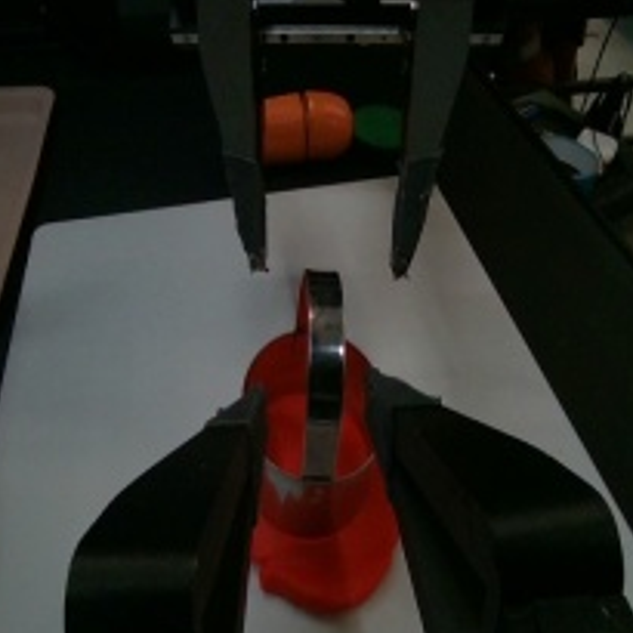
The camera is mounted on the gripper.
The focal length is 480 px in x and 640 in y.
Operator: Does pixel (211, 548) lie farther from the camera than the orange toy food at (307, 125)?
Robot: no
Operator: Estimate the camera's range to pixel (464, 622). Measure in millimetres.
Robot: 103 mm
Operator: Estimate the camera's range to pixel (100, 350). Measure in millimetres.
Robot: 245 mm
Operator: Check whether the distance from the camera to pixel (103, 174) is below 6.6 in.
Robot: no
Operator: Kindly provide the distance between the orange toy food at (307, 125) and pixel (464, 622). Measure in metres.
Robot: 0.270 m
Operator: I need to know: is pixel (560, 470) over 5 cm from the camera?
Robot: yes
